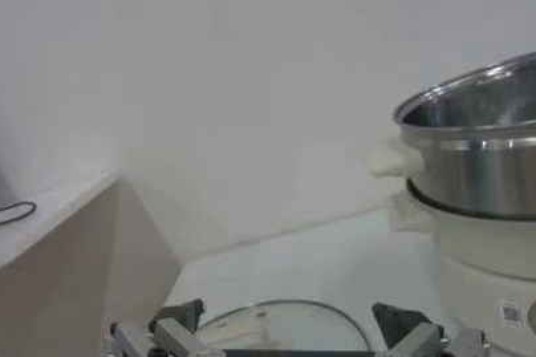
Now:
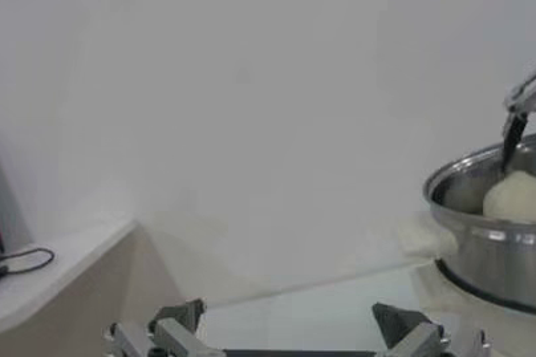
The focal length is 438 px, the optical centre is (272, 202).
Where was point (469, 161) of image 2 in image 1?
[440, 89]
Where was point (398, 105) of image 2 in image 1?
[376, 43]
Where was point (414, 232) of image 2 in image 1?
[383, 155]
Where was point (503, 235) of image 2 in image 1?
[469, 145]
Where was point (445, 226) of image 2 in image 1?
[413, 146]
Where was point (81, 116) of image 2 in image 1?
[55, 67]
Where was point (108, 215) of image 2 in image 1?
[89, 169]
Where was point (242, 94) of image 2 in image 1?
[217, 38]
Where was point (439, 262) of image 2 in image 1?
[409, 183]
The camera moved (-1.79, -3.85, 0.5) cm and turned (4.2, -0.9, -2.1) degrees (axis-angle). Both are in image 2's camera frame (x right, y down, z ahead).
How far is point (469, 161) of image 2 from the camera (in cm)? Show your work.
Match in image 1: (440, 89)
Lens distortion: small
Without the rotation = (440, 89) rotated by (-4.2, 0.9, 2.1) degrees = (449, 128)
Parallax in y = 128 − 161 = -33 px
Pixels from centre = 128 − 202 = -74 px
Depth = (focal length × move down − pixels from centre × move ahead) / parallax = (438 × (-3.85) − (-74) × 0.5) / (-33) = (-1686.3 − (-37)) / (-33) = -1649.3 / (-33) = 50.0 cm
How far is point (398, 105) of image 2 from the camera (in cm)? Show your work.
Match in image 1: (376, 43)
Lens distortion: small
Without the rotation = (376, 43) rotated by (-4.2, 0.9, 2.1) degrees = (386, 82)
Parallax in y = 82 − 105 = -23 px
Pixels from centre = 82 − 202 = -120 px
Depth = (focal length × move down − pixels from centre × move ahead) / parallax = (438 × (-3.85) − (-120) × 0.5) / (-23) = (-1686.3 − (-60)) / (-23) = -1626.3 / (-23) = 70.7 cm
